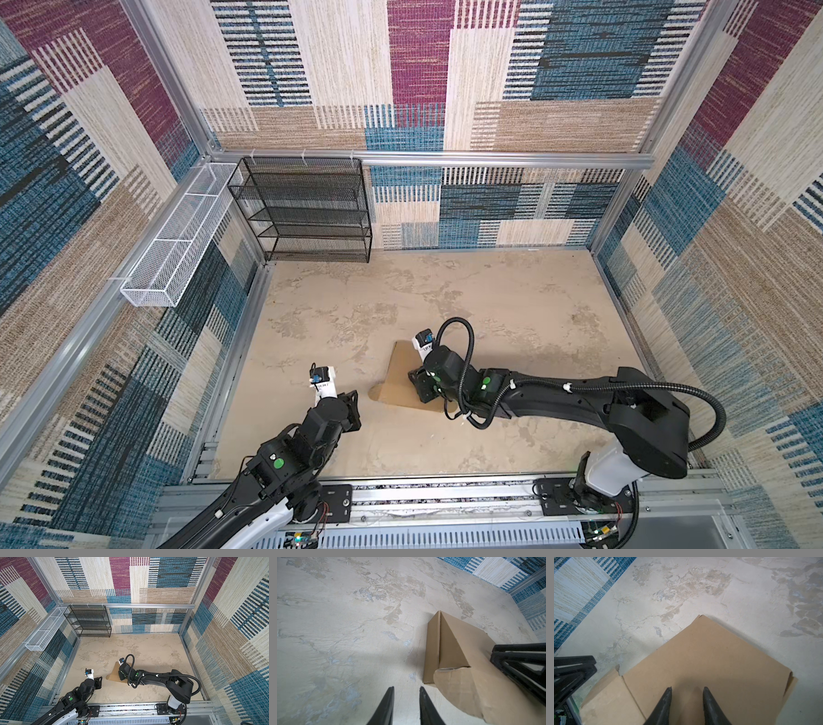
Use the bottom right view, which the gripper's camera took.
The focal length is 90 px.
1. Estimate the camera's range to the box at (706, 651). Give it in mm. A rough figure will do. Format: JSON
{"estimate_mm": 131}
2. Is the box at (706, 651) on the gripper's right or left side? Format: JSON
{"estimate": "right"}
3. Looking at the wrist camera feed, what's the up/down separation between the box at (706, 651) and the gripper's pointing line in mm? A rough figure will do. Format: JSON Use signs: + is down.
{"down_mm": -15}
